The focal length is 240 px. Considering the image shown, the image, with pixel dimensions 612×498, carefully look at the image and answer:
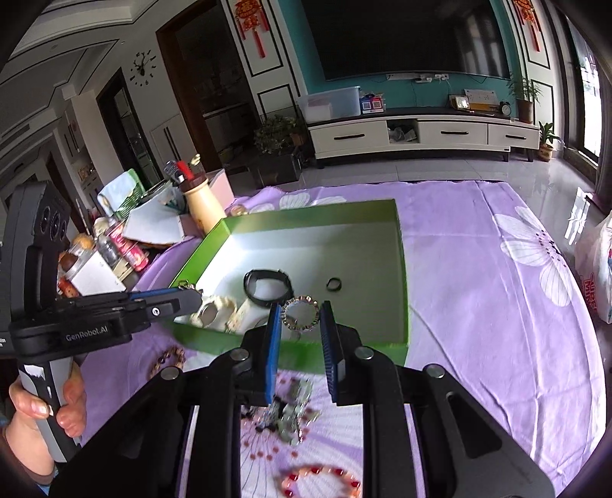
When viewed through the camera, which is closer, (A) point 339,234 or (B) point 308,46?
(A) point 339,234

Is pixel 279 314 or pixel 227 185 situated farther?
pixel 227 185

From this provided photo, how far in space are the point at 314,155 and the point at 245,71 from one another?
41.81 inches

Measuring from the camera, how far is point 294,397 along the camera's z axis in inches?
7.69

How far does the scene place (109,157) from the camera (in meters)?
2.547

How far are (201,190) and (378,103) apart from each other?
5.382 ft

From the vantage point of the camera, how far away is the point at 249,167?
1792 millimetres

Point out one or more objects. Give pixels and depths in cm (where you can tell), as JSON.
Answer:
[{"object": "red bead bracelet", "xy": [321, 478]}, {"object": "small beaded hoop", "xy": [315, 308]}, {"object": "brown bead bracelet", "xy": [170, 357]}, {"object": "box", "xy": [306, 209], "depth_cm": 32.8}]

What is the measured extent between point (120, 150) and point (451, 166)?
4348 mm

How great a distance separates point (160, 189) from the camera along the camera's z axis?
1.800ft

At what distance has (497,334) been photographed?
6.79 inches

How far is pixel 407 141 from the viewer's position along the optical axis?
1.541 meters

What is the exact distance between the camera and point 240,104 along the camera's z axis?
10.197 ft

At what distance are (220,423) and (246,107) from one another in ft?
13.263

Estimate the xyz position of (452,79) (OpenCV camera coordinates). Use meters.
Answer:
(1.232, -1.390, 1.255)

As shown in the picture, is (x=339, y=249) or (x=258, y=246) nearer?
(x=339, y=249)

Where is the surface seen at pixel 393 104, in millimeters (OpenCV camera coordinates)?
(768, -1220, 1599)

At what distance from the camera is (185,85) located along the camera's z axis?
6.540 feet
